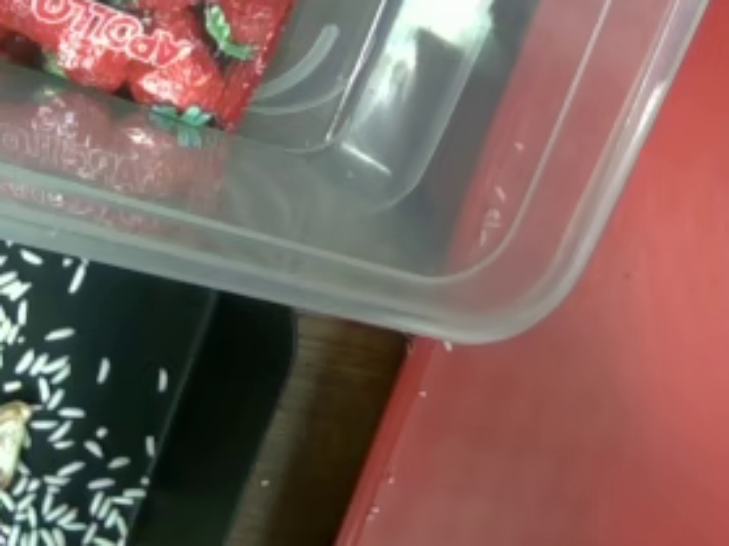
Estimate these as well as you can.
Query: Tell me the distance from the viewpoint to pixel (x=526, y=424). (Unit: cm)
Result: That's 27.9 cm.
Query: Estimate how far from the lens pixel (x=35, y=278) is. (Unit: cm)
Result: Estimated at 20.9 cm.
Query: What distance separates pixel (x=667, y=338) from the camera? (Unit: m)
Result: The depth is 0.290 m.
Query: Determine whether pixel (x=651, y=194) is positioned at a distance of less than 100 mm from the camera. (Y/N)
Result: N
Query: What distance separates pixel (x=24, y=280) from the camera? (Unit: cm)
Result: It's about 20.8 cm away.
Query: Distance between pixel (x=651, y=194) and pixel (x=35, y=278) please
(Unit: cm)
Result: The distance is about 18.4 cm.
